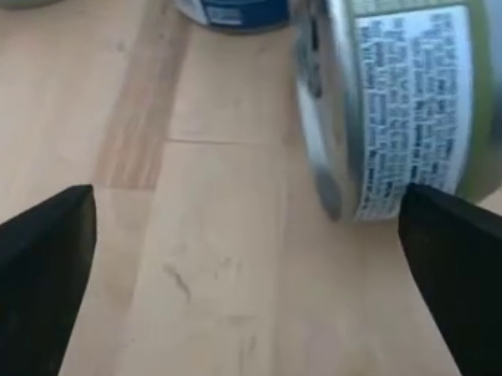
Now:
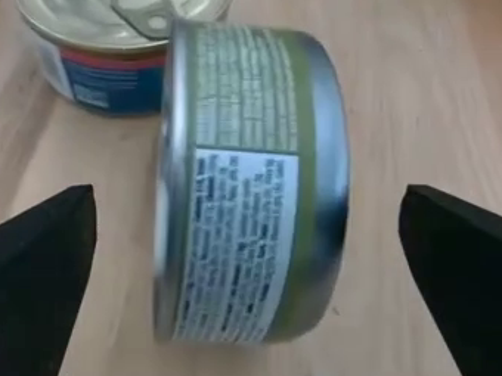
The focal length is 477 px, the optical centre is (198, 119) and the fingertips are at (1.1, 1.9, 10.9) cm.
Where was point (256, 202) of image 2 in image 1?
[428, 58]
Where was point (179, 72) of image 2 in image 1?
out of view
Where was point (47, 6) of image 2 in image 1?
out of view
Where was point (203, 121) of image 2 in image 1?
out of view
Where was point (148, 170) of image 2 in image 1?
[288, 78]
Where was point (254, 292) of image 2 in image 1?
[438, 151]
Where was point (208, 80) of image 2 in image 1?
out of view
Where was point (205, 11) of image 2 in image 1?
out of view
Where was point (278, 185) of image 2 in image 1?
[448, 37]
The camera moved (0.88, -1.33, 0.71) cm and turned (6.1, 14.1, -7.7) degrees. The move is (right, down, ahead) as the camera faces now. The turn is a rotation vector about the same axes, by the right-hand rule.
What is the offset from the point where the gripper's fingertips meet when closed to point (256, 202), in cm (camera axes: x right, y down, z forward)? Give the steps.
Same point in image 1: (428, 58)
Lens distortion: small
Corrected for the turn = (428, 58) rotated by (-6.1, -14.1, 7.7) degrees = (298, 133)
Disparity in y = 133 - 202 = -69 px
Pixels from centre = 133 - 119 = 14 px
Depth = (focal length × move down - pixels from centre × move ahead) / disparity = (477 × (-1.33) - 14 × 0.71) / (-69) = (-634.41 - 9.94) / (-69) = -644.35 / (-69) = 9.3 cm
Right of the camera = (x - centre x) × depth / focal length = (256 - 198) × 9.3 / 477 = 1.1 cm
Down from the camera = (y - centre y) × depth / focal length = (202 - 119) × 9.3 / 477 = 1.6 cm
From the fingertips = (right, down, depth) - fingertips = (1.1, 1.6, 9.3) - (1.1, 1.9, 10.9) = (0.0, -0.3, -1.6) cm
If I closed now, would that point be between the fingertips? yes
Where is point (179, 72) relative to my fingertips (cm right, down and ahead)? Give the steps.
Same point in image 1: out of view, so can't triangulate
Depth by eye ≈ 10.4 cm
Right of the camera = (x - centre x) × depth / focal length = (179 - 198) × 10.4 / 477 = -0.4 cm
Down from the camera = (y - centre y) × depth / focal length = (72 - 119) × 10.4 / 477 = -1.0 cm
From the fingertips = (right, down, depth) - fingertips = (-0.4, -1.0, 10.4) - (1.1, 1.9, 10.9) = (-1.5, -2.9, -0.5) cm
If I closed now, would that point be between the fingertips? no
